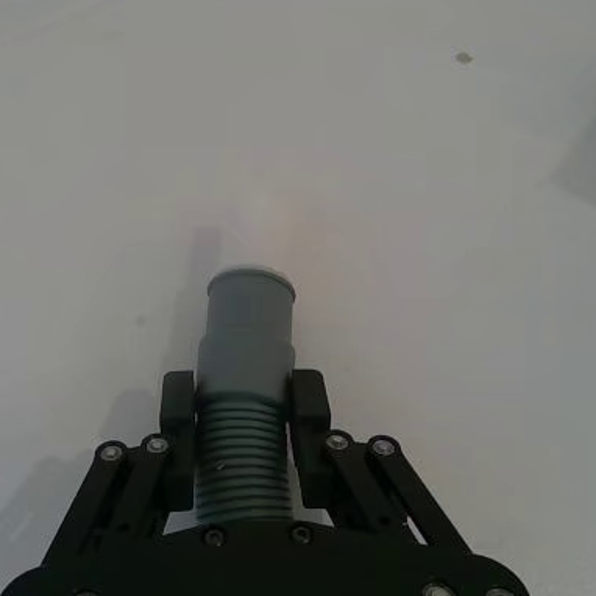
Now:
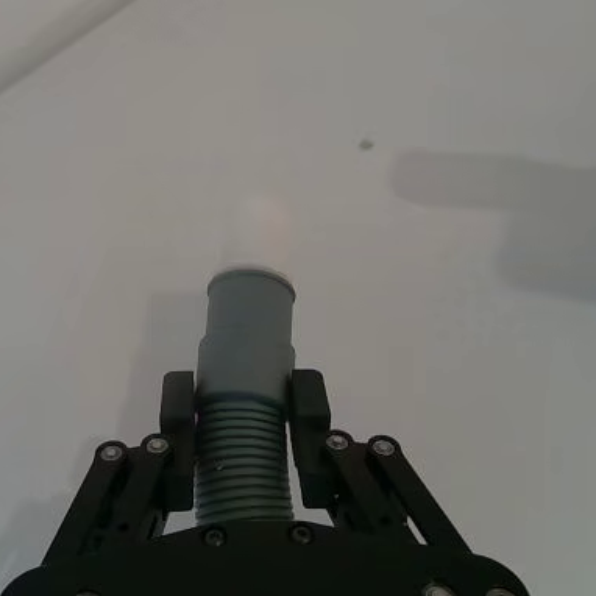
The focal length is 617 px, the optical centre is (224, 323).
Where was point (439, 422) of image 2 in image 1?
[517, 355]
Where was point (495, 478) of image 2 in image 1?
[571, 426]
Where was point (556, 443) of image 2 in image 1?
out of view
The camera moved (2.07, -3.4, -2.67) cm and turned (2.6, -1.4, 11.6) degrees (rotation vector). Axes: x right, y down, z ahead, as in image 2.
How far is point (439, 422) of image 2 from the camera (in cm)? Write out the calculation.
Match in image 1: (517, 355)
Lens distortion: small
Corrected for the turn = (517, 355) rotated by (-2.6, 1.4, -11.6) degrees = (539, 322)
Parallax in x = 539 − 439 = 100 px
Pixels from centre = 539 − 224 = 315 px
Depth = (focal length × move right − pixels from centre × move ahead) / parallax = (617 × 2.07 − 315 × (-2.67)) / 100 = (1277.19 − (-841.05)) / 100 = 2118.24 / 100 = 21.2 cm
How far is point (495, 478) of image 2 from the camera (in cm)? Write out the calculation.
Match in image 1: (571, 426)
Lens distortion: small
Corrected for the turn = (571, 426) rotated by (-2.6, 1.4, -11.6) degrees = (610, 381)
Parallax in x = 610 − 495 = 115 px
Pixels from centre = 610 − 224 = 386 px
Depth = (focal length × move right − pixels from centre × move ahead) / parallax = (617 × 2.07 − 386 × (-2.67)) / 115 = (1277.19 − (-1030.62)) / 115 = 2307.81 / 115 = 20.1 cm
